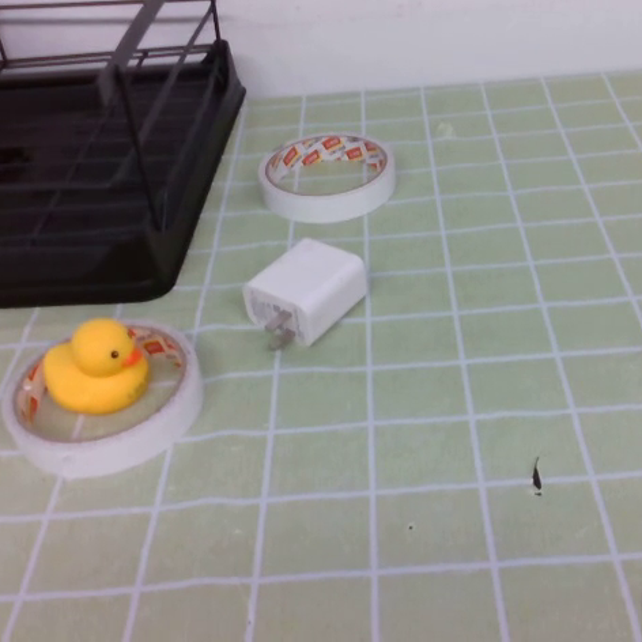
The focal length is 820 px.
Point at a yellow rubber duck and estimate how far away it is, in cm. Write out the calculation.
Position in the image: (93, 369)
Endpoints: (54, 398), (135, 346)
Size in the image = sqrt((135 - 54)^2 + (398 - 346)^2) = 96 px
True size: about 4.3 cm
Depth = focal length * true size / size in the image = 820 * 4.3 / 96 = 36.7 cm
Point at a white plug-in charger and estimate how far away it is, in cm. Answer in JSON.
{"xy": [303, 293], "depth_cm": 40.3}
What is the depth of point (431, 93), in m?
0.624
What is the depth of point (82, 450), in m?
0.350
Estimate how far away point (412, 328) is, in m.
0.416
